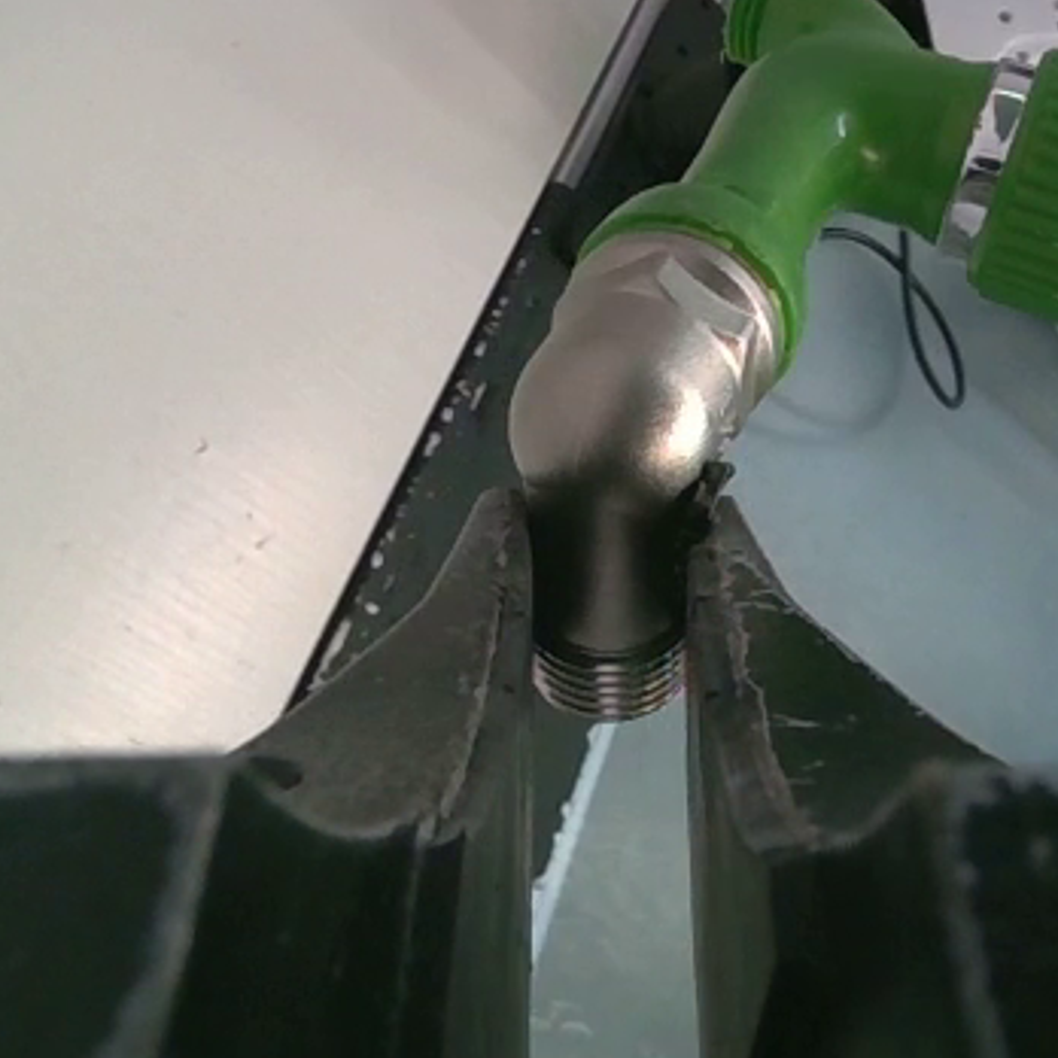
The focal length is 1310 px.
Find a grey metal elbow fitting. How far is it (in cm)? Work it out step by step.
Position in the image: (649, 372)
Edges: (546, 697), (690, 239)
Size in pixels = √((690 − 546)² + (697 − 239)²) = 480 px
Physical size ≈ 5.1 cm
Distance from the camera = focal length × physical size / size in pixels = 1310 × 5.1 / 480 = 13.9 cm
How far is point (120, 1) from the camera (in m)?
0.455
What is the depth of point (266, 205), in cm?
47.7
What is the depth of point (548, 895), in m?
0.483
